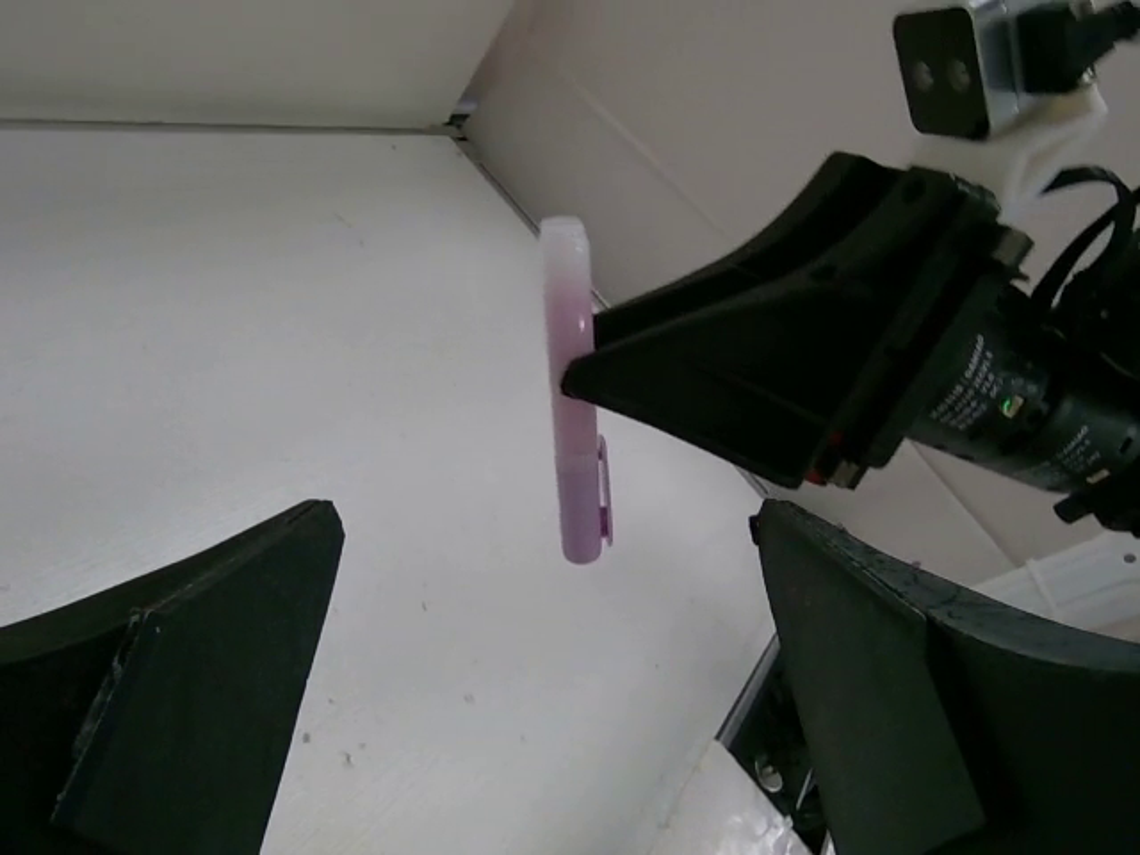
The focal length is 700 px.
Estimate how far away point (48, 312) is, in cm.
44.7
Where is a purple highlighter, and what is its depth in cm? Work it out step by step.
Location: (579, 449)
Edge pixels: (562, 217), (589, 562)
Span in the image = √((589 - 562)² + (562 - 217)²) = 346 px
Actual span ≈ 11.3 cm
Distance from the camera = focal length × actual span / span in the image = 700 × 11.3 / 346 = 22.9 cm
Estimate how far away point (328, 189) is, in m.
0.687
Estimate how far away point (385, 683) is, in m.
0.437
